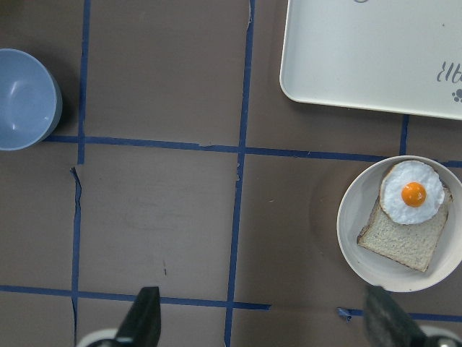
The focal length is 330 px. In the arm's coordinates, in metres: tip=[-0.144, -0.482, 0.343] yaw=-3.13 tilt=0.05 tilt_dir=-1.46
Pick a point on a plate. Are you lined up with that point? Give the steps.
Plate: at (376, 269)
Spot straight below the gripper: (242, 199)
Gap right in the picture ≈ 0.200 m
Gap up in the picture ≈ -0.107 m
Picture right, in the arm's axes = (cos(yaw), sin(yaw)) = (cos(-3.13), sin(-3.13)) = (-1.000, -0.012)
Picture up, in the arm's axes = (-sin(yaw), cos(yaw)) = (0.012, -1.000)
Move = gap right · picture right + gap up · picture up = 0.200 · (-1.000, -0.012) + (-0.107) · (0.012, -1.000) = (-0.201, 0.105) m
Goal = tip + move = (-0.144, -0.482) + (-0.201, 0.105) = (-0.345, -0.377) m
Distance to move = √((-0.201)² + 0.105²) = 0.227 m
Lined up (within 0.02 m)? 0.227 ≥ 0.02, so no
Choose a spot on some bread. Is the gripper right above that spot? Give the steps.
Bread: at (409, 245)
Spot straight below the gripper: (242, 199)
Gap right in the picture ≈ 0.243 m
Gap up in the picture ≈ -0.069 m
Picture right, in the arm's axes = (cos(yaw), sin(yaw)) = (cos(-3.13), sin(-3.13)) = (-1.000, -0.012)
Picture up, in the arm's axes = (-sin(yaw), cos(yaw)) = (0.012, -1.000)
Move = gap right · picture right + gap up · picture up = 0.243 · (-1.000, -0.012) + (-0.069) · (0.012, -1.000) = (-0.244, 0.066) m
Goal = tip + move = (-0.144, -0.482) + (-0.244, 0.066) = (-0.388, -0.416) m
Distance to move = √((-0.244)² + 0.066²) = 0.253 m
Lined up (within 0.02 m)? 0.253 ≥ 0.02, so no
